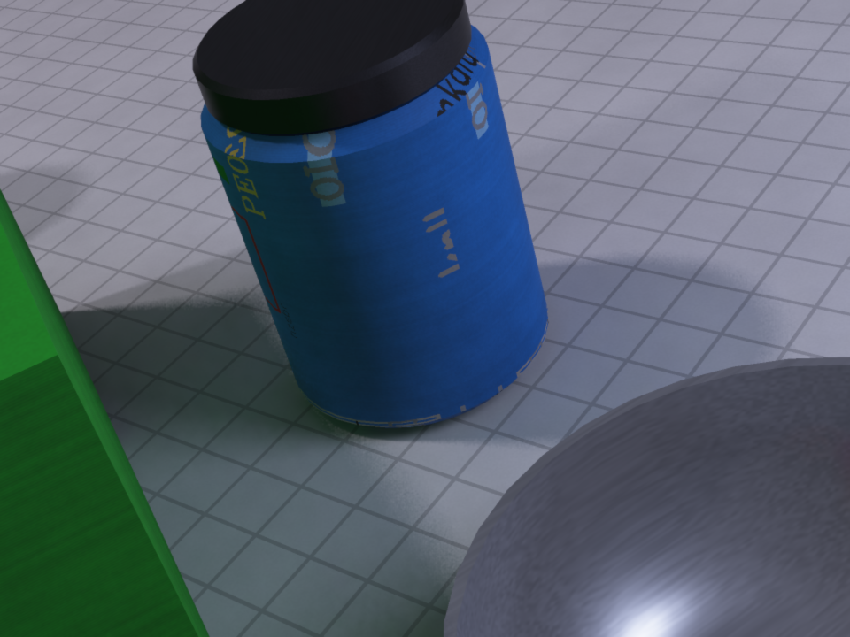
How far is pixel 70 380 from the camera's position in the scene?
8.97 inches

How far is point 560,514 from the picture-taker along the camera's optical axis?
1.155 ft

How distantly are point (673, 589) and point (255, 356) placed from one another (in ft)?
0.65

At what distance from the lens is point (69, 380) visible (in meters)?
0.23

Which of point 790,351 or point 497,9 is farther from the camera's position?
point 497,9

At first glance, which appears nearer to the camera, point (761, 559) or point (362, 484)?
point (761, 559)

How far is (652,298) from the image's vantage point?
18.84 inches

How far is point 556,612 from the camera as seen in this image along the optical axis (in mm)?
347

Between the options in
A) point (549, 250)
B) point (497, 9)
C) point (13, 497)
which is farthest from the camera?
point (497, 9)

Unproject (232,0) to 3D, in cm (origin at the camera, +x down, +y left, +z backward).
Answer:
(-17.4, 10.5, -77.0)

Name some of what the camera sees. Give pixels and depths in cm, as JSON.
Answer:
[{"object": "jar", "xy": [375, 201], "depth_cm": 39.7}]

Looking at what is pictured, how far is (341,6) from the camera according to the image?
0.42 m

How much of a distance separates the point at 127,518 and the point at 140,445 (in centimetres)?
23.9

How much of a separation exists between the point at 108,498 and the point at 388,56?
180 mm

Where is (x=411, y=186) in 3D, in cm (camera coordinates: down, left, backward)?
(-3.7, 0.4, -39.7)

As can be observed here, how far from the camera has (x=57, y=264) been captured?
0.59 metres

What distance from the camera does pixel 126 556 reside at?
24.9 cm

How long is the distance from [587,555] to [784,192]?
20.6 cm
